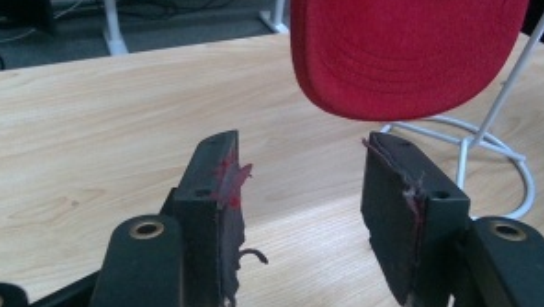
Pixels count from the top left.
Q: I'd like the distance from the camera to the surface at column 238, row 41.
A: The camera's distance to the surface at column 238, row 41 comes out to 19.3 inches.
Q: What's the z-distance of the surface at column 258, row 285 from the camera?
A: The depth of the surface at column 258, row 285 is 9.7 inches.
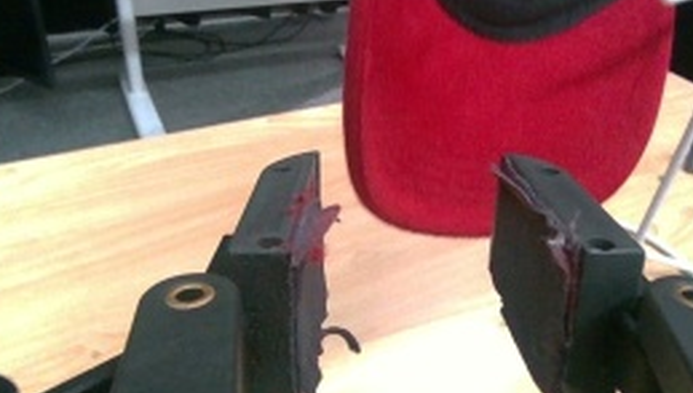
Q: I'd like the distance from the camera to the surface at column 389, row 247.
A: The camera's distance to the surface at column 389, row 247 comes out to 15.4 inches.
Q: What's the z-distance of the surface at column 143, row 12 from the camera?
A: The depth of the surface at column 143, row 12 is 63.4 inches.
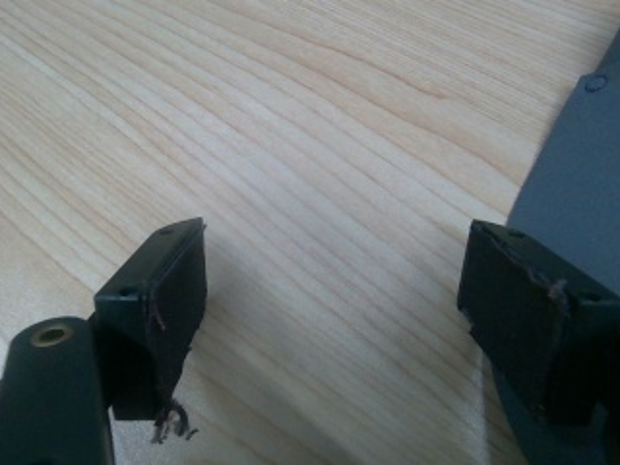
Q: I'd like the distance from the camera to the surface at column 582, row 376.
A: The camera's distance to the surface at column 582, row 376 comes out to 2.7 inches.
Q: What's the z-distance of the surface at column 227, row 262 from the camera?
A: The depth of the surface at column 227, row 262 is 4.4 inches.
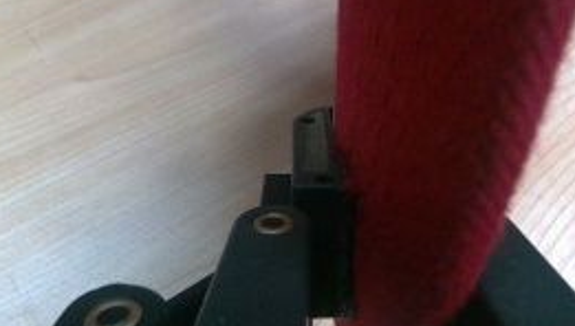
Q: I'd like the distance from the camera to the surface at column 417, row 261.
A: The camera's distance to the surface at column 417, row 261 comes out to 2.7 inches.
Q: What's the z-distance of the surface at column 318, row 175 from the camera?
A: The depth of the surface at column 318, row 175 is 3.4 inches.
